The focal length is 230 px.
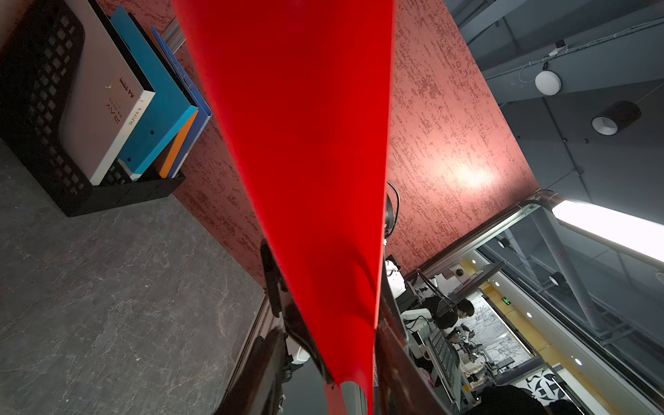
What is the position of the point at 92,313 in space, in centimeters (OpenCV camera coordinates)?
(-41.9, 17.8, 41.1)

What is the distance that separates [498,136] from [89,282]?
1.060 meters

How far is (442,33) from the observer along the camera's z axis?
64.2cm

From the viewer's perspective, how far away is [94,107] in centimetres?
40.9

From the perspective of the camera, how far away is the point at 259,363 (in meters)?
0.074

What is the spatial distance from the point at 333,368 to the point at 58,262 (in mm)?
573

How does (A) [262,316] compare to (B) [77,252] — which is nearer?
(B) [77,252]

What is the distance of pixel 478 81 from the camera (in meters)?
0.672

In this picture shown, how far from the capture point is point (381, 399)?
85 mm

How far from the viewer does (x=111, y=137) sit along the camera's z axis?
16.13 inches

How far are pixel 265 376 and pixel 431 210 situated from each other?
80.3 centimetres

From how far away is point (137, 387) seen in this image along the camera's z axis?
1.325ft

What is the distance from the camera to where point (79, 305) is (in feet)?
1.320

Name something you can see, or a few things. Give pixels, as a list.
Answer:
- file rack (43, 89)
- rectangular paper (305, 144)

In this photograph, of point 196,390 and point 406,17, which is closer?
point 196,390

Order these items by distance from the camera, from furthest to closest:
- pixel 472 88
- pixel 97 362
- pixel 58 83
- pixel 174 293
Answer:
1. pixel 472 88
2. pixel 174 293
3. pixel 58 83
4. pixel 97 362

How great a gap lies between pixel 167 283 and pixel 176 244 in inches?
4.64

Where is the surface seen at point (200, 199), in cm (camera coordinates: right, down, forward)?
(-43.9, -2.1, 79.4)
